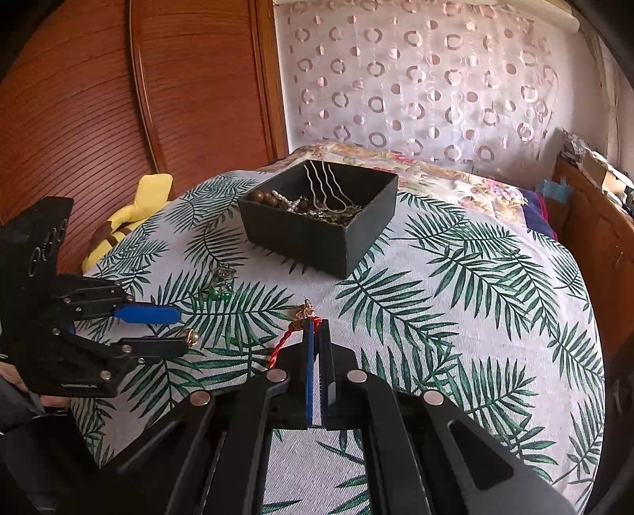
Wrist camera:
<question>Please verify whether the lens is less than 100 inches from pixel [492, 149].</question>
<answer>Yes.</answer>
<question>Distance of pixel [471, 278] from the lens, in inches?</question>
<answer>7.9 inches from the camera.</answer>
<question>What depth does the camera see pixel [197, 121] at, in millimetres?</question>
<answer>Approximately 824 millimetres.</answer>
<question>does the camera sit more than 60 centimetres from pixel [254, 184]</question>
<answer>No.</answer>
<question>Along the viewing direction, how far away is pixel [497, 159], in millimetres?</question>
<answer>1395 millimetres.</answer>
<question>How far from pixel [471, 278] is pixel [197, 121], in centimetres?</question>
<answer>Roughly 111.3 centimetres in a straight line.</answer>
